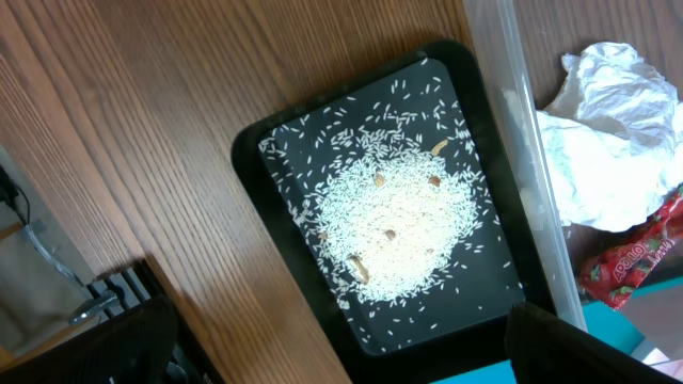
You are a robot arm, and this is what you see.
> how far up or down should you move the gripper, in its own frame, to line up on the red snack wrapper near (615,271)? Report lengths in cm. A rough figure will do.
11 cm down
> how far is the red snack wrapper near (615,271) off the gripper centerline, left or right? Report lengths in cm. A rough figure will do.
22 cm to the right
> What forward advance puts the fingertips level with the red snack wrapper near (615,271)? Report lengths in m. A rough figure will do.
0.15 m
